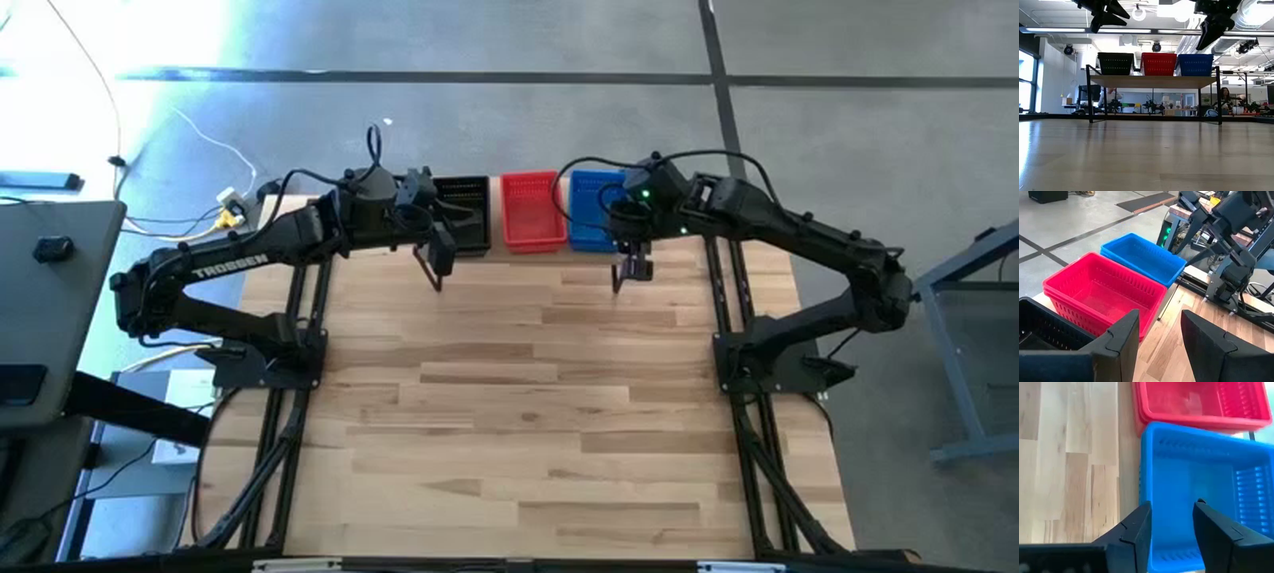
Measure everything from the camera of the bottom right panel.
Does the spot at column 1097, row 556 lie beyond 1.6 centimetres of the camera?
Yes
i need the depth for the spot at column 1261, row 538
The spot at column 1261, row 538 sits about 5.9 centimetres away.
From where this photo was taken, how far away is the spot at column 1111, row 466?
It's 34.5 centimetres away.
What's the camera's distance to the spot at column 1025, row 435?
Its depth is about 30.6 centimetres.
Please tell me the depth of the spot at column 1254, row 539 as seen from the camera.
The camera is 5.9 centimetres from the spot at column 1254, row 539.
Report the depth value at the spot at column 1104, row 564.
The camera is 3.6 centimetres from the spot at column 1104, row 564.
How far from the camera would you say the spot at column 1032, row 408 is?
31.7 centimetres.
